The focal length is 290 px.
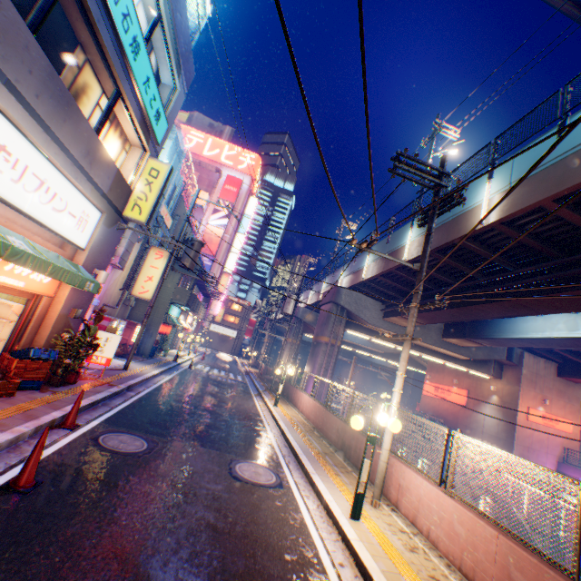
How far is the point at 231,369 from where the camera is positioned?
3125 cm

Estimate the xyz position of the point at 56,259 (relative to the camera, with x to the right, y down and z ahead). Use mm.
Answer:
(-6032, -808, 7496)

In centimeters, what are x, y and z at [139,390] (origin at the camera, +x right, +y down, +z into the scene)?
(-604, 401, 1161)

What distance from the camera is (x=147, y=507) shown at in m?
4.73

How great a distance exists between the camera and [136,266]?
1727 centimetres

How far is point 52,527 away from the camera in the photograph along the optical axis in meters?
3.76

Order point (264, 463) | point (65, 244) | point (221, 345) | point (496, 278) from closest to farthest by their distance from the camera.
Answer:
1. point (264, 463)
2. point (65, 244)
3. point (496, 278)
4. point (221, 345)

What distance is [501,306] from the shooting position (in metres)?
13.7

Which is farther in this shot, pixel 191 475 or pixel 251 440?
pixel 251 440

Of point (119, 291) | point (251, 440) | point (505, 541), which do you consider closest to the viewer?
point (505, 541)

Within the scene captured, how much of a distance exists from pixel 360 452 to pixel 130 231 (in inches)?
558

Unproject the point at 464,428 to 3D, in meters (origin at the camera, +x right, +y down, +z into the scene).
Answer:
(16.81, 13.39, 28.09)

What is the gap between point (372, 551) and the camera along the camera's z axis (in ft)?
16.5

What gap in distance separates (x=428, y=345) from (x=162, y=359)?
2110cm

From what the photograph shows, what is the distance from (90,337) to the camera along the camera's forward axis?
9.77 m

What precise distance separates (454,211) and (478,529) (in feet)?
37.7

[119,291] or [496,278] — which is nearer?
[496,278]

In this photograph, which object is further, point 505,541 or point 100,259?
point 100,259

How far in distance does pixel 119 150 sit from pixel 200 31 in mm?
6292

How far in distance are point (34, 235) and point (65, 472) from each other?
5.45 m

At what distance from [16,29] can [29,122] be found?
143 centimetres

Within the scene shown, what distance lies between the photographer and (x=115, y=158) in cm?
986

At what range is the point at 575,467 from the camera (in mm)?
22531
